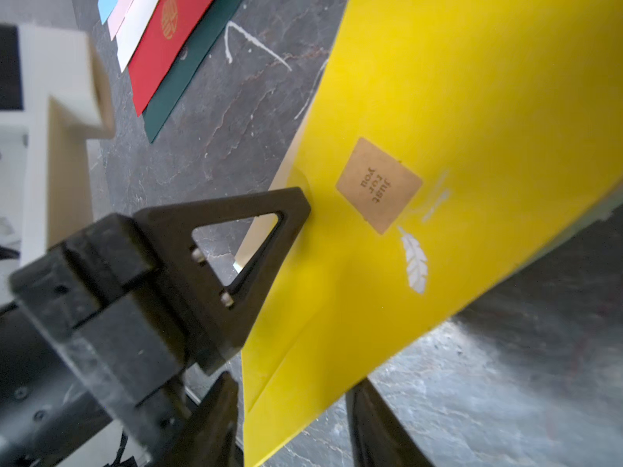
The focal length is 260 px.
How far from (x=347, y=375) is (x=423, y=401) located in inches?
2.04

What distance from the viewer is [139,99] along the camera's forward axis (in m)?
0.261

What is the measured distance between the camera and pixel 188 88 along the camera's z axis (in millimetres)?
206

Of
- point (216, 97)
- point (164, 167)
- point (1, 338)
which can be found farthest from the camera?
point (164, 167)

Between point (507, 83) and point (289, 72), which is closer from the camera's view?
point (507, 83)

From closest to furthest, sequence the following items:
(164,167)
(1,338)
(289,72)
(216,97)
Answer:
(1,338) < (289,72) < (216,97) < (164,167)

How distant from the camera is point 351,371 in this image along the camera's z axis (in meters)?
0.105

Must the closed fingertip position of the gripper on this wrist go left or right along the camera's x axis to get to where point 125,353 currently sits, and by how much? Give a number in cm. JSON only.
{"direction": "left", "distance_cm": 4.5}

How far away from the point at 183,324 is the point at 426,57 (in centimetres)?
12.5

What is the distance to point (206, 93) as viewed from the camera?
192 mm

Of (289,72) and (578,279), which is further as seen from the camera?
(289,72)

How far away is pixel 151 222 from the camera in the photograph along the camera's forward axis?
0.090 m

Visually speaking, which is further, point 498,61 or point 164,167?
point 164,167

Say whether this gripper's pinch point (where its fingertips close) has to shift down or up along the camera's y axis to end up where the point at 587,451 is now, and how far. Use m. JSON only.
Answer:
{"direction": "down", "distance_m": 0.018}

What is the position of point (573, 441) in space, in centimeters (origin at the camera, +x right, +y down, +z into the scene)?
(9.1, 6.7, 9.7)

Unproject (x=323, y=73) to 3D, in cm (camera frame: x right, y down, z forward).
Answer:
(0.5, -7.4, 13.0)

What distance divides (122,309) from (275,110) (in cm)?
12.5

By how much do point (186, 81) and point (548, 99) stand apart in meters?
0.223

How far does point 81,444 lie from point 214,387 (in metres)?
0.048

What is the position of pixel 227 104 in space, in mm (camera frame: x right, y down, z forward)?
(-59, -84, 179)

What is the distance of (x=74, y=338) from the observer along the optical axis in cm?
6.5

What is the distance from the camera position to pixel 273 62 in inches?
5.80

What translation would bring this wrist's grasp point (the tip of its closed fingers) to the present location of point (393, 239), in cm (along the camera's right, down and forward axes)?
(3.9, -4.9, 1.8)

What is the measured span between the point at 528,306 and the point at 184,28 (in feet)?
0.838

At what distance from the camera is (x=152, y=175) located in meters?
0.278

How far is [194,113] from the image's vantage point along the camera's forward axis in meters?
0.206

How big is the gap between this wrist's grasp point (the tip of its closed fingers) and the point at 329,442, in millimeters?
115
